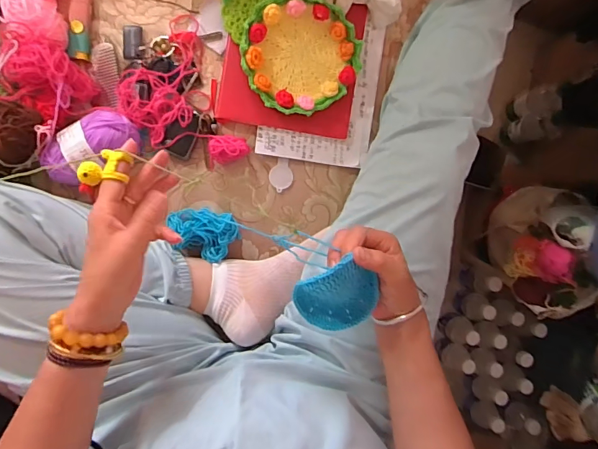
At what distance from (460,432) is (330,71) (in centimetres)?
44.9

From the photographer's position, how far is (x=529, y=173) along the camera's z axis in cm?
108.8

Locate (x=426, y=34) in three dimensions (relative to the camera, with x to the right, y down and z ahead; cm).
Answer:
(17.1, -25.4, 56.2)

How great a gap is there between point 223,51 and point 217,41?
18 mm

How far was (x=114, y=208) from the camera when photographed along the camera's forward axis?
0.37 meters

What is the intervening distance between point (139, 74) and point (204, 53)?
3.61 inches

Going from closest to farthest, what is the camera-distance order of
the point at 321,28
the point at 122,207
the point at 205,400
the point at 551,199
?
the point at 122,207, the point at 205,400, the point at 321,28, the point at 551,199

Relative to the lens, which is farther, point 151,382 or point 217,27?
point 217,27

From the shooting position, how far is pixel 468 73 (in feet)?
1.74

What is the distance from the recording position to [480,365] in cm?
101.6

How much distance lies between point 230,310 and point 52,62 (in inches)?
14.17

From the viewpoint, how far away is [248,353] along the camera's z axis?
0.52 meters

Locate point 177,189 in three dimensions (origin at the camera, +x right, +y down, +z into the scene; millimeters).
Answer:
(-164, -46, 559)

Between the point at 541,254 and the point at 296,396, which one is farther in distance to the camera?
the point at 541,254

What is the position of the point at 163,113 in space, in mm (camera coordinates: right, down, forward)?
(-173, -141, 530)

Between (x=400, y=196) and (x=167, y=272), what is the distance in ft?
0.96

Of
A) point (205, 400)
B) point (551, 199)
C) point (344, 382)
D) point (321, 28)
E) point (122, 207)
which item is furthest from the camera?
point (551, 199)

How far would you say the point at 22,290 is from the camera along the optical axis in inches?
16.64

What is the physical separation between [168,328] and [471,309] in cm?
79.4

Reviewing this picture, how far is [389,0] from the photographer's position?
1.766 ft

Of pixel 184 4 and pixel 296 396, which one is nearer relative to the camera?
pixel 296 396

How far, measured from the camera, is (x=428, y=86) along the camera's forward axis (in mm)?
526

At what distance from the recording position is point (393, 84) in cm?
57.0
